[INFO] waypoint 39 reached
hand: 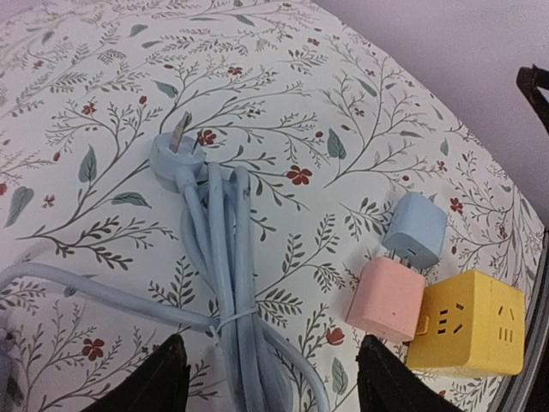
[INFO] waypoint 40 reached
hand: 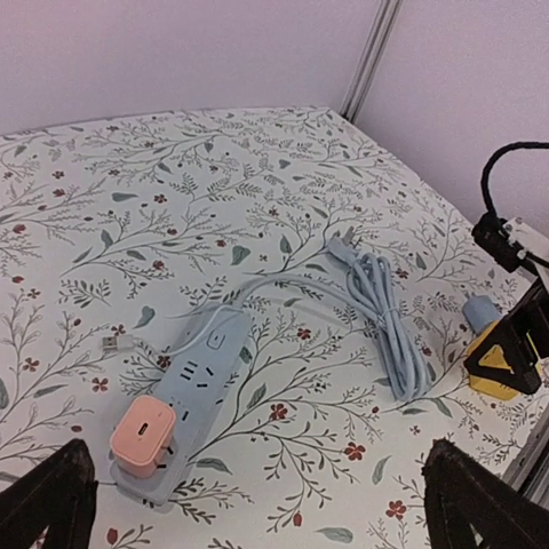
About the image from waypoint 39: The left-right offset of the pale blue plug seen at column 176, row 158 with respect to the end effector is 5.8 cm left.
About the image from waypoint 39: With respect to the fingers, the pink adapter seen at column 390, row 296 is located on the right.
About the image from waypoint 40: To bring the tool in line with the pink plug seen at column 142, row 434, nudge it left.
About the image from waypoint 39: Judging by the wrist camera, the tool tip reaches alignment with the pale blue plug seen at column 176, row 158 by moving up.
